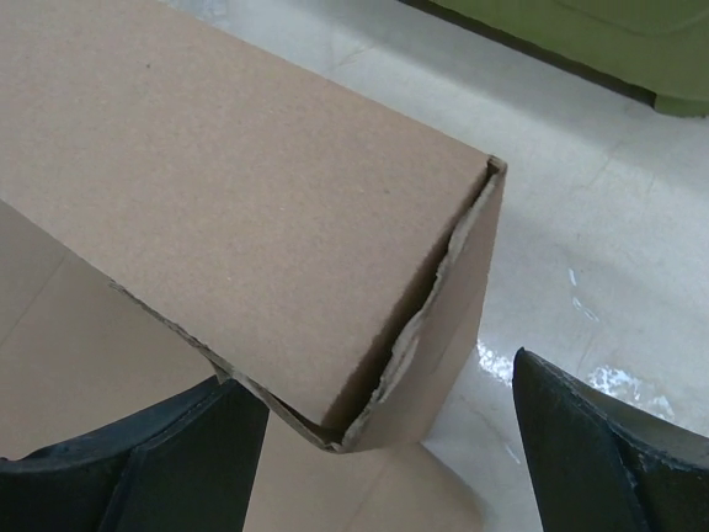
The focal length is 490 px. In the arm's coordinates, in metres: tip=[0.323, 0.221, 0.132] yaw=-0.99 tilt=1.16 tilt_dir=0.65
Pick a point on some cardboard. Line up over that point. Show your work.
Cardboard: at (305, 230)
Going straight down, the gripper lands at: (389, 361)
Error right in the picture ~ -0.005 m
Error up in the picture ~ 0.016 m
Picture right, in the arm's axes = (cos(yaw), sin(yaw)) = (cos(-0.99), sin(-0.99)) = (0.549, -0.836)
Picture up, in the arm's axes = (-sin(yaw), cos(yaw)) = (0.836, 0.549)
Move = error right * picture right + error up * picture up = -0.005 * (0.549, -0.836) + 0.016 * (0.836, 0.549) = (0.011, 0.013) m
Goal = tip + move = (0.323, 0.221) + (0.011, 0.013) = (0.334, 0.234) m
Distance to move = sqrt(0.011**2 + 0.013**2) = 0.017 m
Lined up before the move (within 0.02 m)? 0.017 < 0.02, so yes
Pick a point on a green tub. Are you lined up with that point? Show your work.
Green tub: at (705, 54)
Going straight down, the gripper lands at: (389, 361)
Error right in the picture ~ 0.135 m
Error up in the picture ~ 0.144 m
Picture right, in the arm's axes = (cos(yaw), sin(yaw)) = (cos(-0.99), sin(-0.99)) = (0.549, -0.836)
Picture up, in the arm's axes = (-sin(yaw), cos(yaw)) = (0.836, 0.549)
Move = error right * picture right + error up * picture up = 0.135 * (0.549, -0.836) + 0.144 * (0.836, 0.549) = (0.194, -0.034) m
Goal = tip + move = (0.323, 0.221) + (0.194, -0.034) = (0.517, 0.187) m
Distance to move = sqrt(0.194**2 + (-0.034)**2) = 0.197 m
Lined up (within 0.02 m)? 0.197 >= 0.02, so no
